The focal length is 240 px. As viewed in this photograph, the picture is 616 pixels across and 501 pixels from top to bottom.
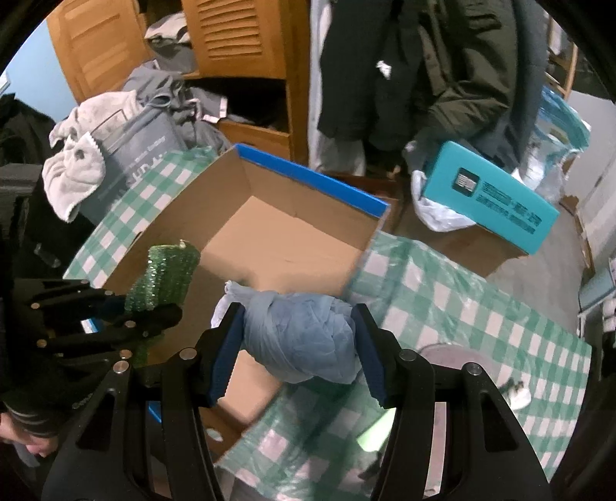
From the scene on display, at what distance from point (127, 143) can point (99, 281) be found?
31.9cm

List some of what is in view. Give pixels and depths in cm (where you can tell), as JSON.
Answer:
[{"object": "wooden cupboard", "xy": [239, 39]}, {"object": "cardboard box", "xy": [285, 239], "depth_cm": 34.9}, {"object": "checked tablecloth", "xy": [462, 308], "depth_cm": 27.5}, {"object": "green cloth", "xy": [166, 278], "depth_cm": 12.3}]

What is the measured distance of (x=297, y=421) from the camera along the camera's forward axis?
0.22 metres

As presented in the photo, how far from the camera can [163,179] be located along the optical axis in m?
0.45

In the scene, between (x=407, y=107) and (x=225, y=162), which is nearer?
(x=225, y=162)

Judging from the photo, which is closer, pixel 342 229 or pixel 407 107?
pixel 342 229

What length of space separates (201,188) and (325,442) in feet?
1.15

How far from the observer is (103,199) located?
0.42 metres

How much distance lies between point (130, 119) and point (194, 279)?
425mm

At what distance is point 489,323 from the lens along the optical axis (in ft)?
0.85

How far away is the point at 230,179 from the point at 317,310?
0.916ft

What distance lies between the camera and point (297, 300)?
11.9 cm

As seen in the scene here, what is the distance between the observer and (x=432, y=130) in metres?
0.37

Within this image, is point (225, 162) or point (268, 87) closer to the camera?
point (225, 162)

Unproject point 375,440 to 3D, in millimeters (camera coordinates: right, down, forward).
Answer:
(91, 226, 202)

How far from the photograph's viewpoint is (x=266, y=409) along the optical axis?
23.5cm

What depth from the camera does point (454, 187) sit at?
39.4 centimetres

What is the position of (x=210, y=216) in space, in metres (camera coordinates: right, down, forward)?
(-0.130, -0.049, 0.333)
